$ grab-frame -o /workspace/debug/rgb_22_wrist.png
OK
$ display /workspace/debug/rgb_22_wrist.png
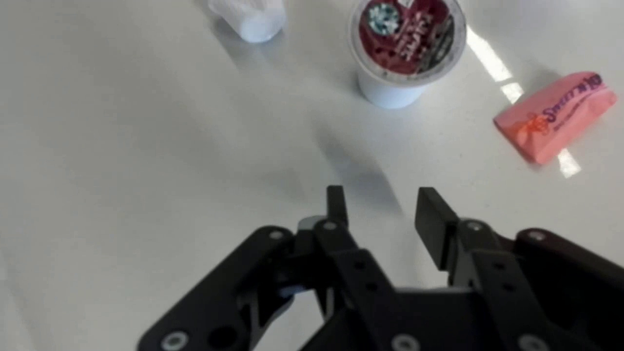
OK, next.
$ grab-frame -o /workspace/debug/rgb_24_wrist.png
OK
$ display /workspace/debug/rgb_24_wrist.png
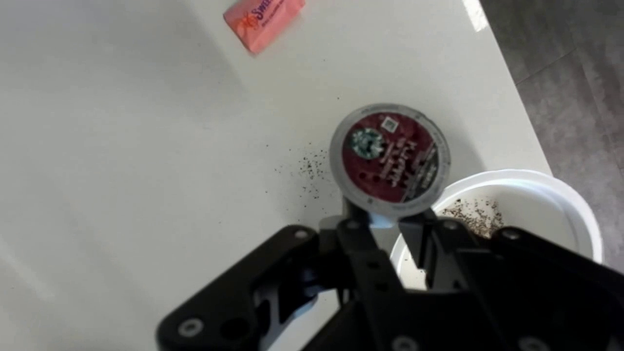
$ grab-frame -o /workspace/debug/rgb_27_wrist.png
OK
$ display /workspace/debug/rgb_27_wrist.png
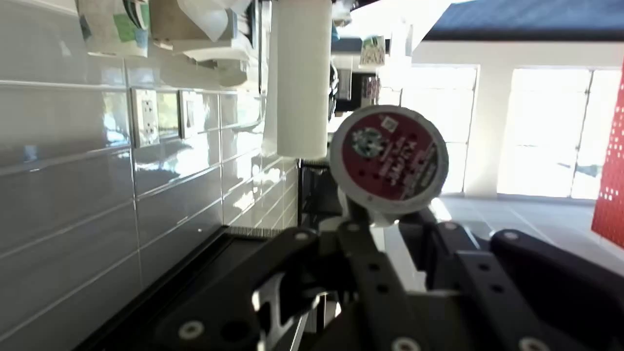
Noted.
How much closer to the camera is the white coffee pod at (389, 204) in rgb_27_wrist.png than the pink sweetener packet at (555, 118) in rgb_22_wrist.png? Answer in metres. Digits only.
0.045
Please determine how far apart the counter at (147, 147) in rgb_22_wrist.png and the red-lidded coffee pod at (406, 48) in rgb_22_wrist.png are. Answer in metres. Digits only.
0.149
